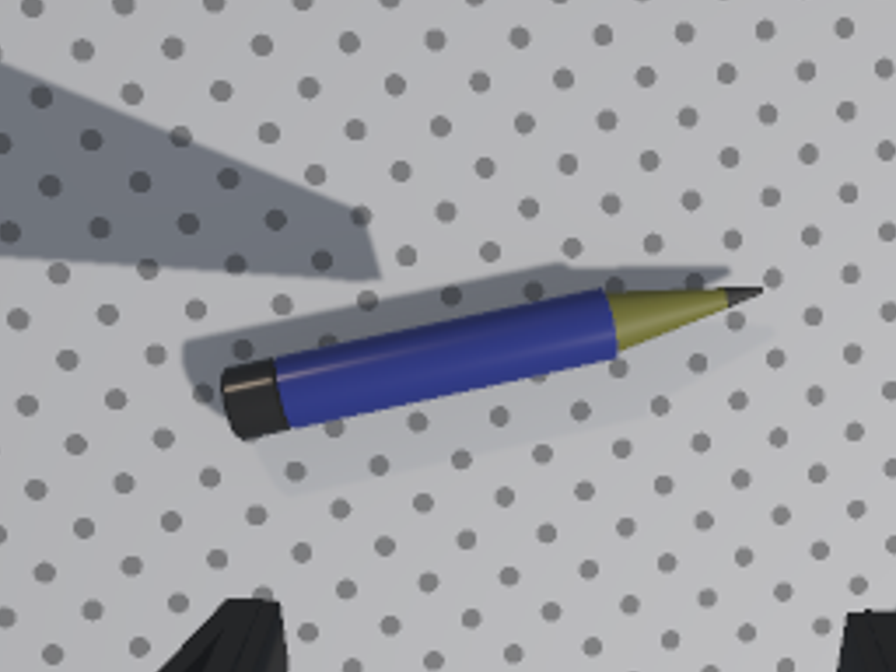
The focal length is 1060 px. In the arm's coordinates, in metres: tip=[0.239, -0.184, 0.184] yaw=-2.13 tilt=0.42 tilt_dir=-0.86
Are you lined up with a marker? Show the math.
Marker: pixel (456, 355)
Where the gripper would land: (507, 503)
Offset right in the image ~ -0.012 m
Offset up in the image ~ 0.033 m
Image right, in the arm's axes = (cos(yaw), sin(yaw)) = (cos(-2.13), sin(-2.13)) = (-0.531, -0.848)
Image up, in the arm's axes = (-sin(yaw), cos(yaw)) = (0.848, -0.531)
Move = offset right * image right + offset up * image up = -0.012 * (-0.531, -0.848) + 0.033 * (0.848, -0.531) = (0.034, -0.007) m
Goal = tip + move = (0.239, -0.184) + (0.034, -0.007) = (0.273, -0.191) m
Length of the move = sqrt(0.034**2 + (-0.007)**2) = 0.035 m
Lined up (within 0.02 m)? 0.035 >= 0.02, so no
